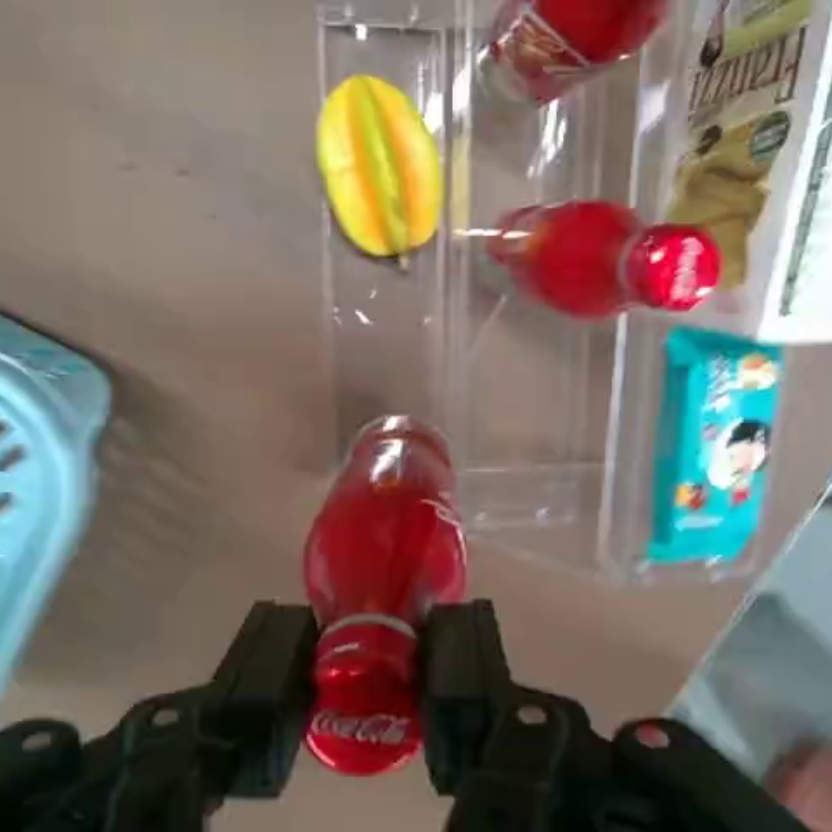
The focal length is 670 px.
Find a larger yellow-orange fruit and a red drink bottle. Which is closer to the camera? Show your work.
Larger yellow-orange fruit: at (378, 151), depth: about 37.9 cm
Red drink bottle: at (586, 259), depth: about 26.2 cm
Comparison: 26.2 < 37.9
Answer: red drink bottle
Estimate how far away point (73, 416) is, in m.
0.304
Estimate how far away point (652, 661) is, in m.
0.581
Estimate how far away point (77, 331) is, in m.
0.444
